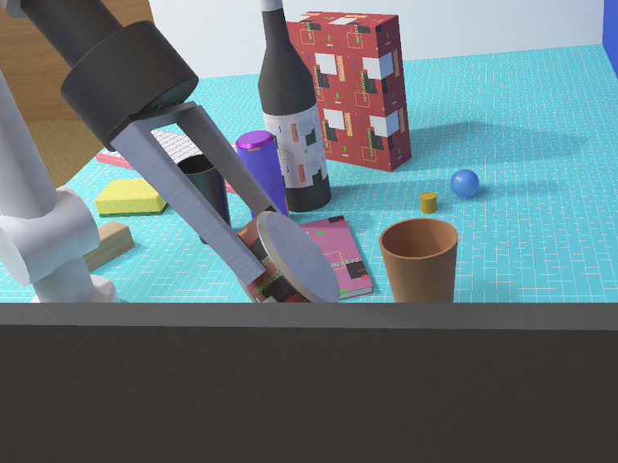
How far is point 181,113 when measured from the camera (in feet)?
1.74

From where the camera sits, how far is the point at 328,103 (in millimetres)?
1125

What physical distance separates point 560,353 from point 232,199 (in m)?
0.83

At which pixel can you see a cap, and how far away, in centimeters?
(428, 203), 97.4 centimeters

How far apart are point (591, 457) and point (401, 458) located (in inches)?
3.67

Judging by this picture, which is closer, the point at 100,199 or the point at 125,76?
the point at 125,76

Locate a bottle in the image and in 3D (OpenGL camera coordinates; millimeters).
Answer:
(292, 112), at (-23, 159, -966)

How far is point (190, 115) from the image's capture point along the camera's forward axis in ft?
1.79

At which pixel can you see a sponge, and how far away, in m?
(130,199), 1.101 m

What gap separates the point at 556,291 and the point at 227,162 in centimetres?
43.1

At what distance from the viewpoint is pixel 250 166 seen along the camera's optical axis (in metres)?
0.96

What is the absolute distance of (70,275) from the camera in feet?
2.72

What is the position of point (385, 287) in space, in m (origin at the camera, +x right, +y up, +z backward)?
(0.090, -0.066, -0.850)

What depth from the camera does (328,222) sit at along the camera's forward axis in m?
0.99

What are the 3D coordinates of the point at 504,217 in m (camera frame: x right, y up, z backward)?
(0.255, 0.018, -0.943)

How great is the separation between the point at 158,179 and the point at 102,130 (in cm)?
6.1

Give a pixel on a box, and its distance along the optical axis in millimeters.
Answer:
[357, 85], 1069 millimeters

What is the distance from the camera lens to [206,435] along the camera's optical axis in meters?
0.40

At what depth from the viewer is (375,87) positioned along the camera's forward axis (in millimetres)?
1048

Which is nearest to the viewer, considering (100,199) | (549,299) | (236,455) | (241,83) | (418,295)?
(236,455)

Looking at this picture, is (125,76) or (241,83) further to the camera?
(241,83)
